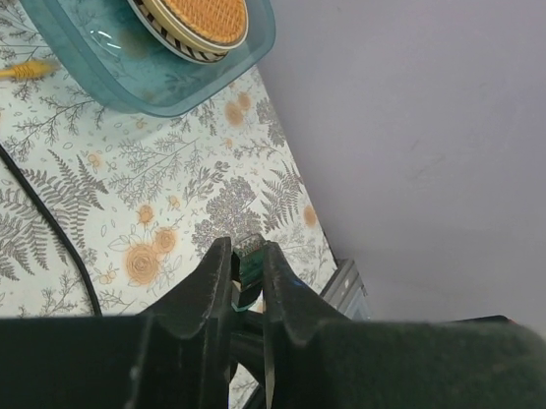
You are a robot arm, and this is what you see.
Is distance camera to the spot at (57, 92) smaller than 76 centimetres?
Yes

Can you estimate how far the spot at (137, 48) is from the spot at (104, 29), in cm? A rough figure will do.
4

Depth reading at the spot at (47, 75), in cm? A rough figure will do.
37

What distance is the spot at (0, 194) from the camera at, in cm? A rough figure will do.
32

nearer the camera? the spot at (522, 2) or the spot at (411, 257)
spot at (522, 2)

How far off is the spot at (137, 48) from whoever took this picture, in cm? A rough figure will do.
46

